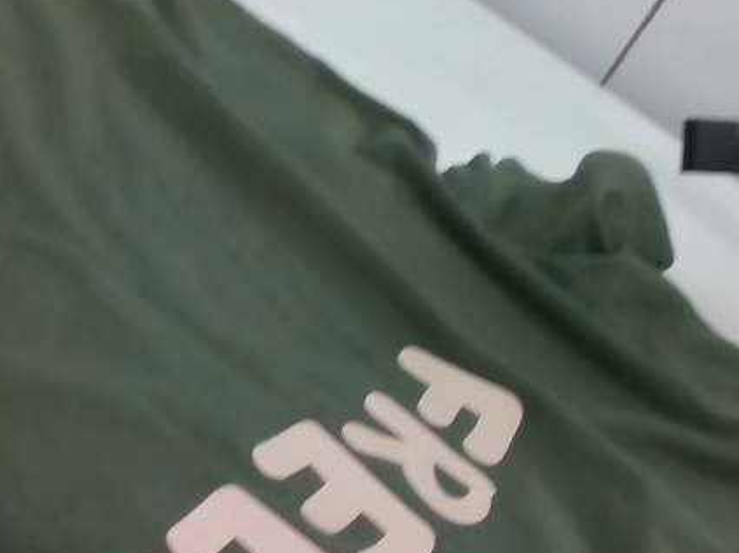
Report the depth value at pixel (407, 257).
approximately 41.5 centimeters
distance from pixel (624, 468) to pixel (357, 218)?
approximately 13.3 centimeters
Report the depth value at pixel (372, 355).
approximately 35.0 centimeters
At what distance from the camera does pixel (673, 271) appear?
approximately 56.9 centimeters
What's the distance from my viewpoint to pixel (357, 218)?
approximately 40.8 centimeters
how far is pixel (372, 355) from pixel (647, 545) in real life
approximately 10.3 centimeters
